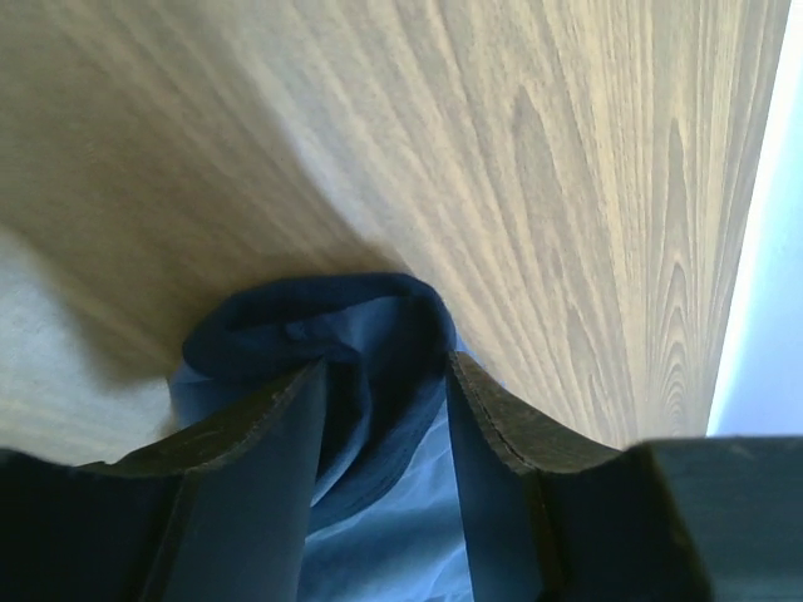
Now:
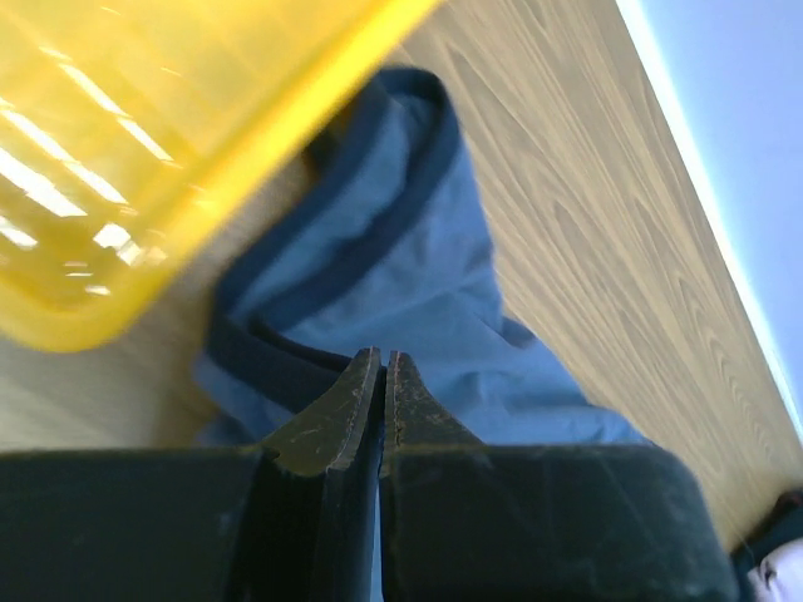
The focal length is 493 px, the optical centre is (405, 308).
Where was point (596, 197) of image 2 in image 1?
[609, 103]
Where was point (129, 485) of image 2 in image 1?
on the gripper
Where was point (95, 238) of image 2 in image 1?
out of view
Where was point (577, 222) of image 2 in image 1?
[554, 148]
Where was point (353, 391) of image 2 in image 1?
on the gripper
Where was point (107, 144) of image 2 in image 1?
out of view
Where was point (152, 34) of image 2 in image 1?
out of view
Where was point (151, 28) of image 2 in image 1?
out of view
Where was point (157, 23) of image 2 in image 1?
out of view
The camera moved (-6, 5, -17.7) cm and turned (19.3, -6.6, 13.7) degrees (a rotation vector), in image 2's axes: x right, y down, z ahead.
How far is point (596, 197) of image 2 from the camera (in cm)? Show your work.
Same point in image 1: (609, 103)
Lens distortion: small
With the camera's turn undone = (609, 103) rotated by (-19.3, 6.6, -13.7) degrees = (622, 227)
Disparity in y = 227 - 197 = 30 px
Pixels from centre = 227 - 308 = -81 px
Depth = (focal length * move down - pixels from centre * move ahead) / disparity = (493 * 5 - (-81) * (-17.7)) / 30 = (2465 - 1433.7) / 30 = 1031.3 / 30 = 34.4 cm
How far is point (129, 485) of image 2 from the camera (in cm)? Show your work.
Same point in image 1: it moves with the camera, so can't triangulate
Depth by eye: about 3.2 cm
